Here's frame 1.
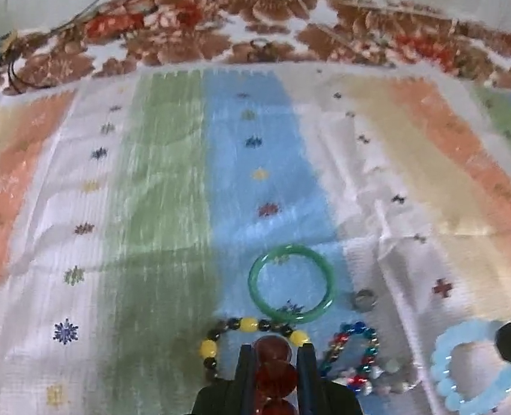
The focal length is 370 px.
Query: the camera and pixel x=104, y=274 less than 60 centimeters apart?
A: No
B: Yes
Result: B
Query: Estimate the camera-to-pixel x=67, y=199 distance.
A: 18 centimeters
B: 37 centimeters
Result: B
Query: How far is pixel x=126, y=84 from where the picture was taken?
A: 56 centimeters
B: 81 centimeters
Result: A
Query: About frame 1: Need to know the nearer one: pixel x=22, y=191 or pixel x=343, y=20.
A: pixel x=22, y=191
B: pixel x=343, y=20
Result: A
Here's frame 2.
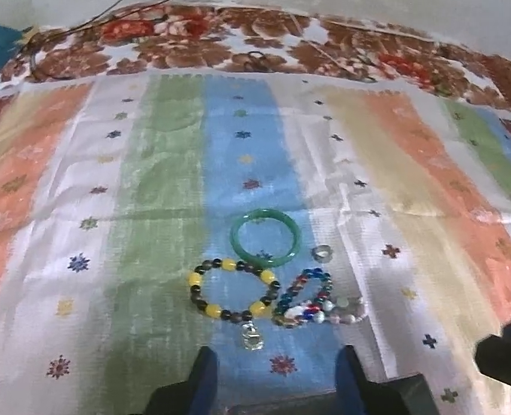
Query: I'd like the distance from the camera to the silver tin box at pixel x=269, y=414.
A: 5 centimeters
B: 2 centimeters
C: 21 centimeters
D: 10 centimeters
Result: C
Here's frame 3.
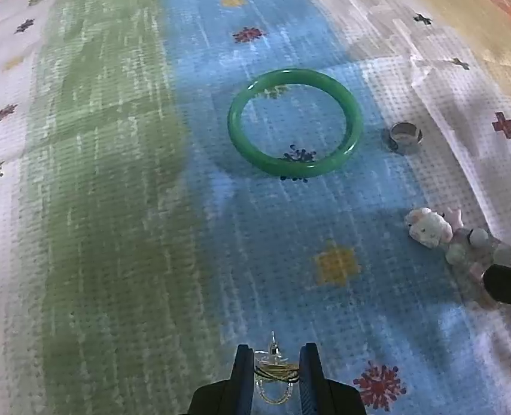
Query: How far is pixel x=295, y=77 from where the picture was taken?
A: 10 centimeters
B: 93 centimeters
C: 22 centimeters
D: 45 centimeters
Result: C
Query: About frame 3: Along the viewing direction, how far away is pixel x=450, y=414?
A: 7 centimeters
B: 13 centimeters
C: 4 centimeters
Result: B
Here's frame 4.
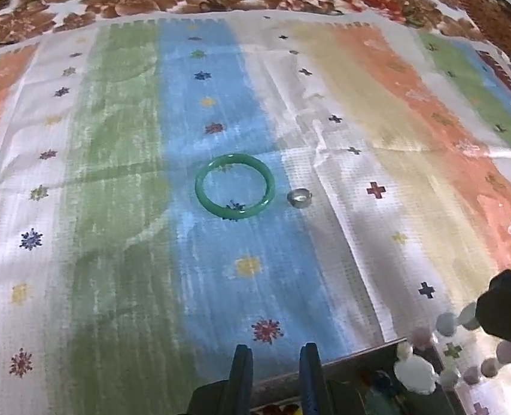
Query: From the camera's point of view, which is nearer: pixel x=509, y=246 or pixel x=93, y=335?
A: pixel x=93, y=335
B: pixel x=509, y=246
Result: A
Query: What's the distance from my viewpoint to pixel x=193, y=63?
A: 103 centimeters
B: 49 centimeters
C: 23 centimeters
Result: B
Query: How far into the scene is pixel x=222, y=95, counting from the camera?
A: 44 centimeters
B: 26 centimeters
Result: A
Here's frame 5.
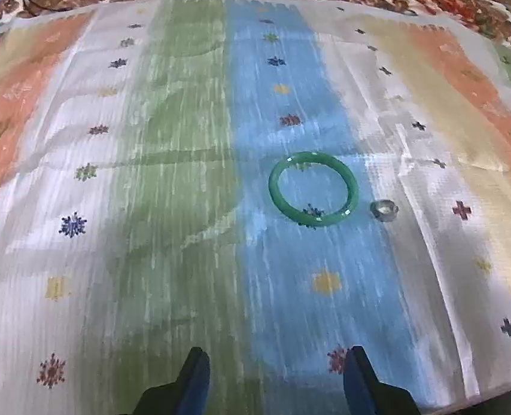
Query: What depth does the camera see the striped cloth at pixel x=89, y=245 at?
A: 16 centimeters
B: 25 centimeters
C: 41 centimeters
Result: B
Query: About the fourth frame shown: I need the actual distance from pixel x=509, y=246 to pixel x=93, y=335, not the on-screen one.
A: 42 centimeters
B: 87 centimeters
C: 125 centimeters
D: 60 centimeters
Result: A
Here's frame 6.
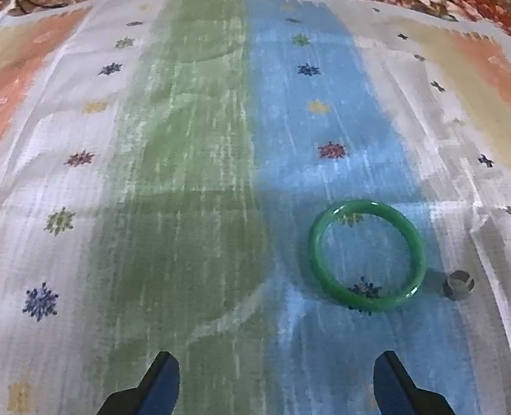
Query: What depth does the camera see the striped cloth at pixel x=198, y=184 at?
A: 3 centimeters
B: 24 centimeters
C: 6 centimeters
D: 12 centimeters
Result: B
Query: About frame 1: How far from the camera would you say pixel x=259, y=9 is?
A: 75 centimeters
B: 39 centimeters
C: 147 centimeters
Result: A
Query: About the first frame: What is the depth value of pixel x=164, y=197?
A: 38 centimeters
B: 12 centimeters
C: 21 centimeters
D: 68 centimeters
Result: A
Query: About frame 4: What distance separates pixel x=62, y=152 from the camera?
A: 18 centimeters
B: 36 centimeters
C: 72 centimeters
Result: B
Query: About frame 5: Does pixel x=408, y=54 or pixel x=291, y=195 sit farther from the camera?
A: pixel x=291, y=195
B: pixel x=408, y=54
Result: B
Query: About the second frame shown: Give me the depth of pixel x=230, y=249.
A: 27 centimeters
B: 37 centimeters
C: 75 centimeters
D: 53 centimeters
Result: B
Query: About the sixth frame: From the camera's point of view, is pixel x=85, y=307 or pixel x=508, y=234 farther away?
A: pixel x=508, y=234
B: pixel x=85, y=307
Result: A
